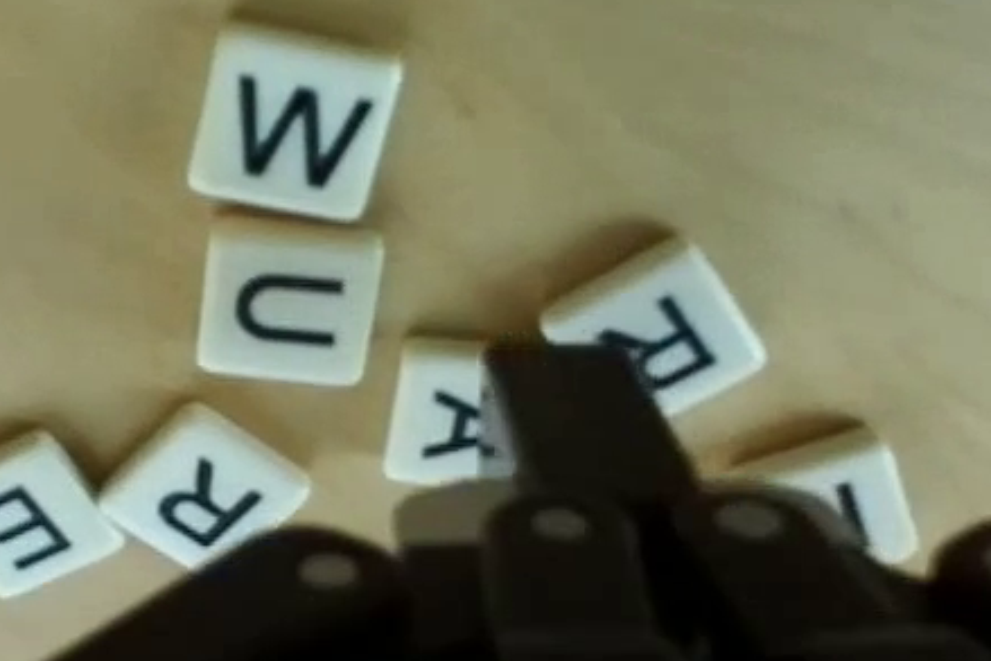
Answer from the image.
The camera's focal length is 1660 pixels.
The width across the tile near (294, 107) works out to 1.8 centimetres.
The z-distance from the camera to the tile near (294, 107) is 16.5 centimetres.
